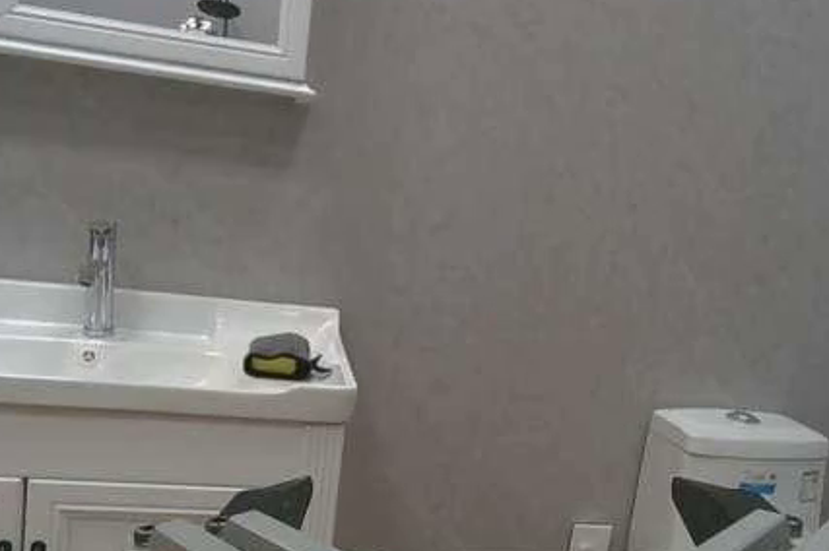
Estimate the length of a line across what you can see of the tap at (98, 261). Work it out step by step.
Actual size ≈ 19.4 cm
Opposite edges: (98, 222), (98, 336)
Apparent size = 336 - 222 = 114 px
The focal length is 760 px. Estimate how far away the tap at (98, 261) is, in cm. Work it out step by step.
Distance = focal length * actual size / apparent size = 760 * 19.4 / 114 = 129.3 cm
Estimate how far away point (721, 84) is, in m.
1.536
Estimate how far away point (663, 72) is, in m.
1.504
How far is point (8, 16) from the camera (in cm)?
113.5
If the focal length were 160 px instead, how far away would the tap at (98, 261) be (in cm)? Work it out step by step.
Distance = focal length * actual size / apparent size = 160 * 19.4 / 114 = 27.2 cm
